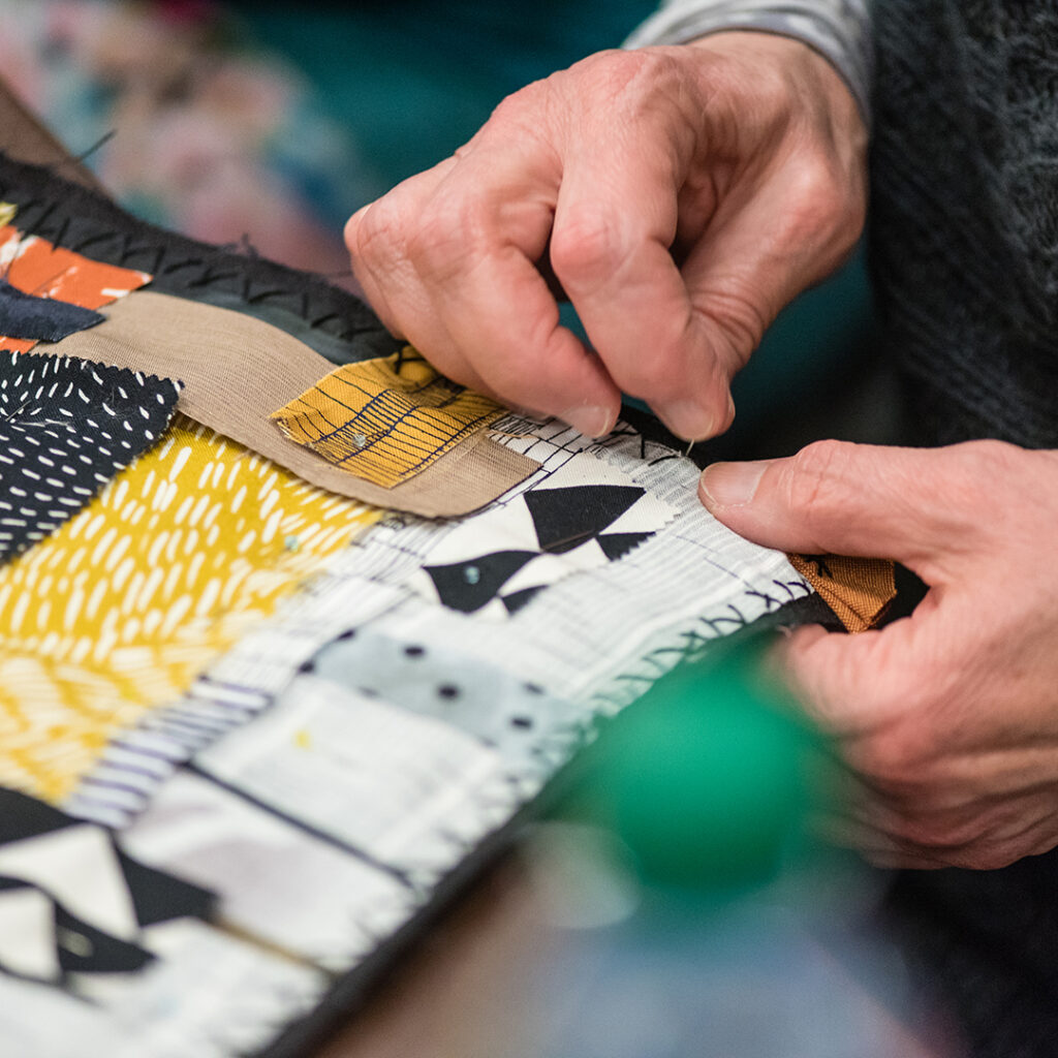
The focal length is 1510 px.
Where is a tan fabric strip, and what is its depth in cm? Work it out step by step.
Pixel: (265, 384)
Edges: (103, 312), (493, 498)
Size in the image = √((493 − 103)² + (498 − 312)²) = 432 px
Real size ≈ 9.4 cm
Distance = focal length × real size ÷ size in the image = 1510 × 9.4 ÷ 432 = 32.9 cm
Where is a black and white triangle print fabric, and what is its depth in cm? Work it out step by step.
Pixel: (542, 537)
Edges: (425, 590), (647, 491)
Size in the image = √((647 − 425)² + (590 − 491)²) = 243 px
Real size ≈ 4.8 cm
Distance = focal length × real size ÷ size in the image = 1510 × 4.8 ÷ 243 = 29.8 cm
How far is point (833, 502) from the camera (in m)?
0.306
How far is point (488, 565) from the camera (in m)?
0.288
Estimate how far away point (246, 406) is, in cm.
31.9
